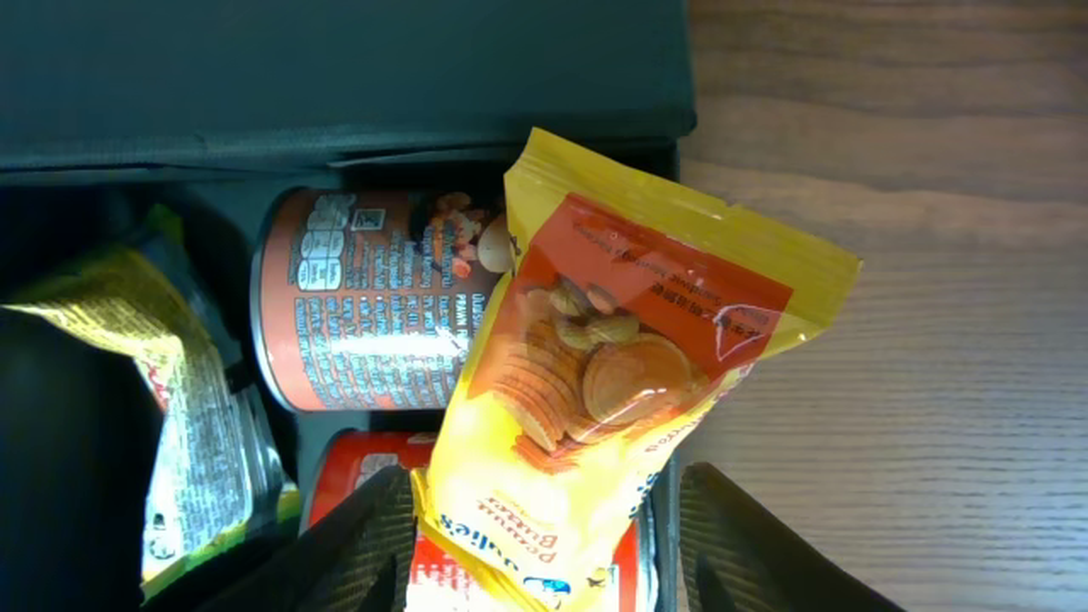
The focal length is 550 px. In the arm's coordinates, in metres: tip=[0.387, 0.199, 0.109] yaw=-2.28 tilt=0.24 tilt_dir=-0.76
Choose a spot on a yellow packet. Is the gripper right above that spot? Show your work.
Yellow packet: pixel (667, 288)
Going straight down, the gripper lands at: (537, 458)
Error right in the image ≈ 0.023 m
Error up in the image ≈ 0.036 m
Image right, in the arm's axes = (cos(yaw), sin(yaw)) = (cos(-2.28), sin(-2.28)) = (-0.651, -0.759)
Image up, in the arm's axes = (-sin(yaw), cos(yaw)) = (0.759, -0.651)
Move = error right × image right + error up × image up = 0.023 × (-0.651, -0.759) + 0.036 × (0.759, -0.651) = (0.012, -0.041) m
Goal = tip + move = (0.387, 0.199) + (0.012, -0.041) = (0.399, 0.158) m
Length of the move = √(0.012² + (-0.041)²) = 0.043 m
Lined up (within 0.02 m)? 0.043 ≥ 0.02, so no
